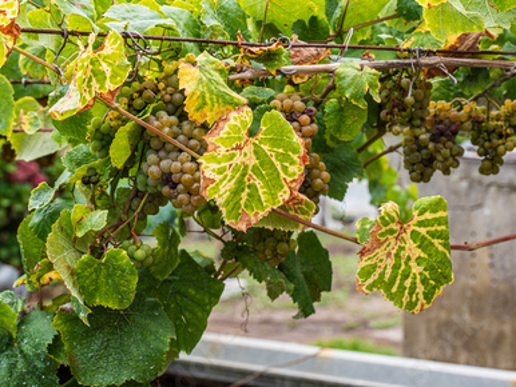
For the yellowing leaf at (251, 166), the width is 13 cm.
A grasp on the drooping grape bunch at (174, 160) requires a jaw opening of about 7 cm.
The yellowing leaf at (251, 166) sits 90 cm from the camera.
